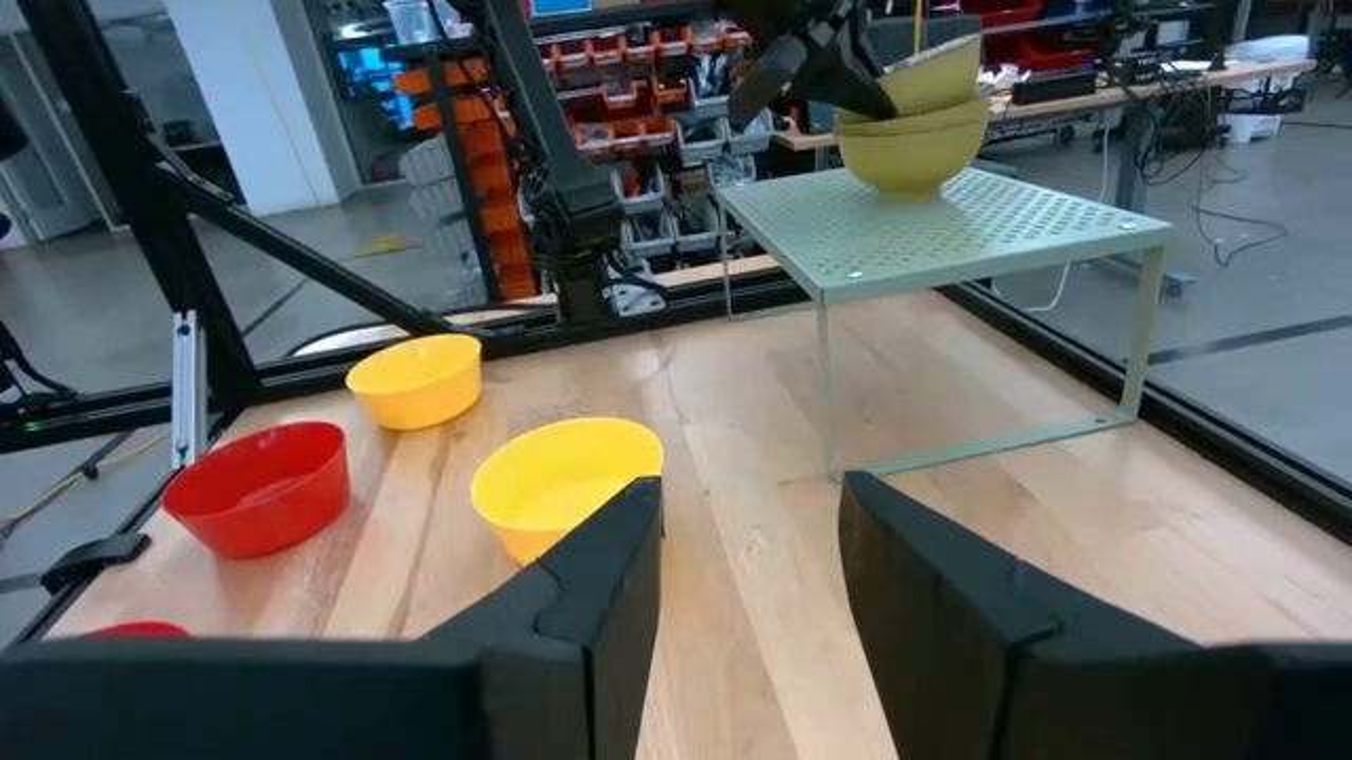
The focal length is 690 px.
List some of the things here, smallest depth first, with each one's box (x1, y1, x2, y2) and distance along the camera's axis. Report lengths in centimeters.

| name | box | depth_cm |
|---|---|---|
| yellow bowl | [471, 418, 663, 566] | 46.8 |
| yellow bowl | [839, 118, 987, 201] | 48.8 |
| red bowl | [163, 422, 349, 559] | 52.4 |
| yellow bowl | [346, 336, 482, 431] | 64.0 |
| orange storage bin | [589, 34, 627, 65] | 205.3 |
| orange storage bin | [653, 80, 689, 106] | 211.8 |
| orange storage bin | [393, 70, 431, 97] | 244.6 |
| red storage bin | [987, 32, 1094, 72] | 287.4 |

